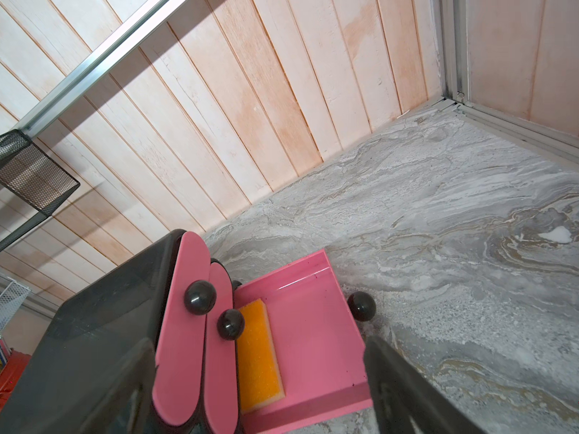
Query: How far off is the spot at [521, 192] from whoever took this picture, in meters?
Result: About 0.328 m.
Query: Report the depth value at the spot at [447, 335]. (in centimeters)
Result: About 26.7 cm.
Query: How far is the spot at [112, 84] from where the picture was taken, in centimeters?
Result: About 43.0 cm.
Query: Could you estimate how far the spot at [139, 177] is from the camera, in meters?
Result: About 0.539 m.
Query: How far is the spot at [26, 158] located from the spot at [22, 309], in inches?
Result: About 18.4 in.
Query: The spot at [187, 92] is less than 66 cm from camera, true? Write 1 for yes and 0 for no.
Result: 1
